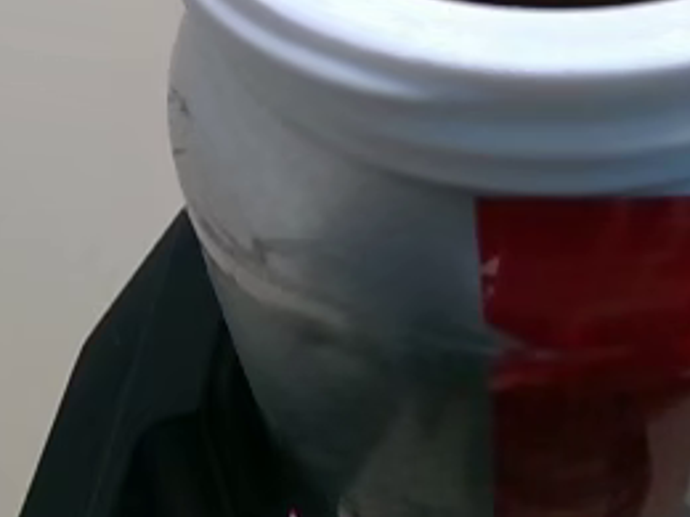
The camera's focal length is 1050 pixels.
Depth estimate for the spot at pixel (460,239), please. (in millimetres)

62 mm

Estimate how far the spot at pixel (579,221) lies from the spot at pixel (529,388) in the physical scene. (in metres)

0.012 m

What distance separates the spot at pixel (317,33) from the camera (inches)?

2.3 in

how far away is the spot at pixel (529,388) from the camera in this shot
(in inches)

2.6 in

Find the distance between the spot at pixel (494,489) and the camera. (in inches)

3.0 in

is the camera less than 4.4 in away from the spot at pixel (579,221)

yes

